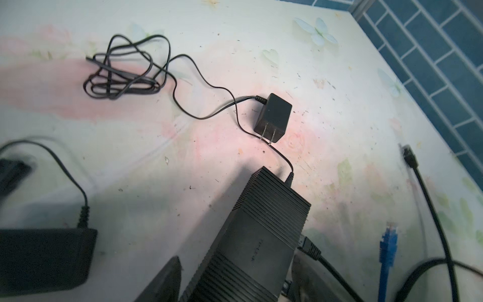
Query: which direction in depth does the adapter at pixel (270, 127) travel to get to the black ribbed switch box at pixel (244, 266): farther from the camera or closer to it?
a) closer
b) farther
Result: a) closer
Query: In image coordinates, must the adapter at pixel (270, 127) move up or down to reach the black ribbed switch box at pixel (244, 266)?
a) up
b) down
Result: b) down
Query: Can you tell me which way the gripper should slide sideways to avoid the adapter at pixel (270, 127)?
a) right
b) left
Result: b) left
